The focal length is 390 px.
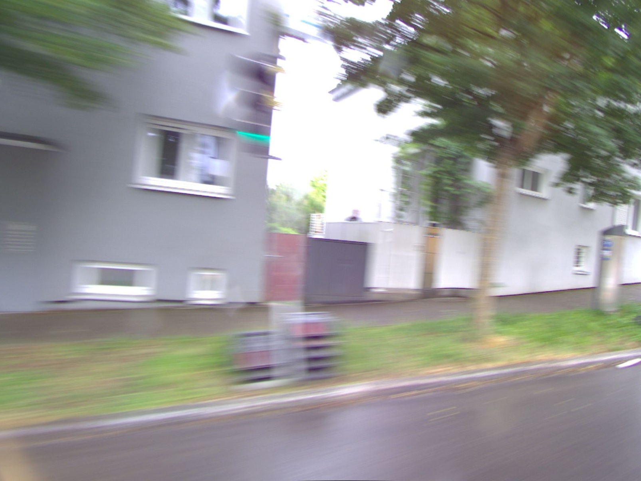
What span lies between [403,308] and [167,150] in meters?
8.06

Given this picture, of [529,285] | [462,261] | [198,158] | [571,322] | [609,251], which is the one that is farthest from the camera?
[198,158]

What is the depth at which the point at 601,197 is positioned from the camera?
23.6 feet

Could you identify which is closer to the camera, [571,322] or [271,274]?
[571,322]

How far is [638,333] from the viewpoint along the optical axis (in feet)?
19.5

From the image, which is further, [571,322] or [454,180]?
[454,180]

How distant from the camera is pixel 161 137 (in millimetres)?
11623

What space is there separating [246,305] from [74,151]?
376cm

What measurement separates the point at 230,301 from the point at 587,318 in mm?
6573

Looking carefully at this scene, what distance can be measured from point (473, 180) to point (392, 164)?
2998mm

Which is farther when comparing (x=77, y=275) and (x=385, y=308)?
(x=385, y=308)

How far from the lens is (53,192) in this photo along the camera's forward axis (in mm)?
6782

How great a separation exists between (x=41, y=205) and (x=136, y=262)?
163cm

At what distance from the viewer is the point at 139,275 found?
729 centimetres

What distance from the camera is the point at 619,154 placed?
19.8 ft

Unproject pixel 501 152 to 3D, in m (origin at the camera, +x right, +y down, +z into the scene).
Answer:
(2.54, -1.19, 5.39)

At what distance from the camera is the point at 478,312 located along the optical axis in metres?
5.40

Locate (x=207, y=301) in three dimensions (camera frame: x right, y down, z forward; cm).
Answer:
(-204, 107, 735)

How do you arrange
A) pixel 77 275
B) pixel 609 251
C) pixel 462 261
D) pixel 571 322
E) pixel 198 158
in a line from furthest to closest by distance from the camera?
1. pixel 198 158
2. pixel 462 261
3. pixel 609 251
4. pixel 77 275
5. pixel 571 322

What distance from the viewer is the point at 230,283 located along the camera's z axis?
292 inches

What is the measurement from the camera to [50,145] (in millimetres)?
6702

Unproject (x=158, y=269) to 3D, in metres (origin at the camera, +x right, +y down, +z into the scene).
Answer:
(-2.83, 0.49, 7.16)

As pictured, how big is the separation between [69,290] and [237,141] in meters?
3.71
